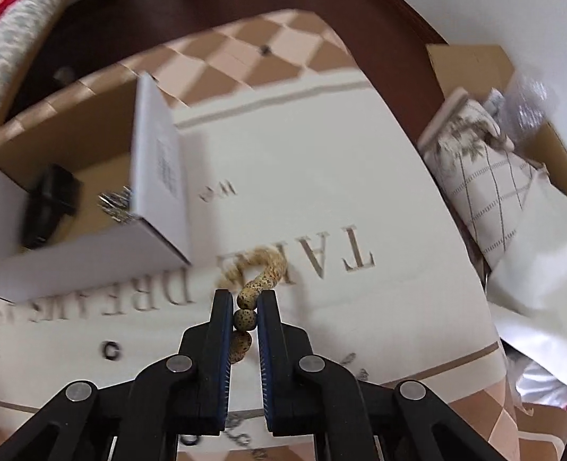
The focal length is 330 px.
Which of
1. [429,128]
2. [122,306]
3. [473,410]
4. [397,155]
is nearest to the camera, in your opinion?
[473,410]

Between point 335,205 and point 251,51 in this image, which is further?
point 251,51

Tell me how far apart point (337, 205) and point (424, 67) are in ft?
3.131

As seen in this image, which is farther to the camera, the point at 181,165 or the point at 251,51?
the point at 251,51

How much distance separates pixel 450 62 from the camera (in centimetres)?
55.5

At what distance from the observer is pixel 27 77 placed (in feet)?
3.999

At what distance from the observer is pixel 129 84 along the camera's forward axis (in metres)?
0.200

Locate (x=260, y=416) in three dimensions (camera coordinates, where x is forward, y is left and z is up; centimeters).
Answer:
(16.9, 1.1, -10.8)

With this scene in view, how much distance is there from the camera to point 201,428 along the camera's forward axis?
0.062 metres

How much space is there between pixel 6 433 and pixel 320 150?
1.173 feet

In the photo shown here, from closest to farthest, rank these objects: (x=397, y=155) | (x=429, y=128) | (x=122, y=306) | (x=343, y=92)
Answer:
1. (x=122, y=306)
2. (x=397, y=155)
3. (x=343, y=92)
4. (x=429, y=128)

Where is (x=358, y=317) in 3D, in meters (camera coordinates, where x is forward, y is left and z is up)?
(0.188, -0.045, -0.052)

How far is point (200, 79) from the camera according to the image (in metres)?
0.287

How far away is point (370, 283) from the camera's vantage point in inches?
7.69

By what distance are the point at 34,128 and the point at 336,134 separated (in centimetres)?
24.6

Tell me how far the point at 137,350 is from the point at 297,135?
7.64 inches

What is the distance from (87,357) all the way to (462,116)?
641 mm

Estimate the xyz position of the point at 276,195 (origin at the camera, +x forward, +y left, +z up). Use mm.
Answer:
(226, 5, 24)

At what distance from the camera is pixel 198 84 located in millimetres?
284

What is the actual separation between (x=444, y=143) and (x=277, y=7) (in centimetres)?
99.1

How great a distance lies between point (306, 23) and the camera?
0.311m

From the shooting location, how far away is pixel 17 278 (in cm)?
17.0

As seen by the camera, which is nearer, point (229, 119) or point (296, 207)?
point (296, 207)
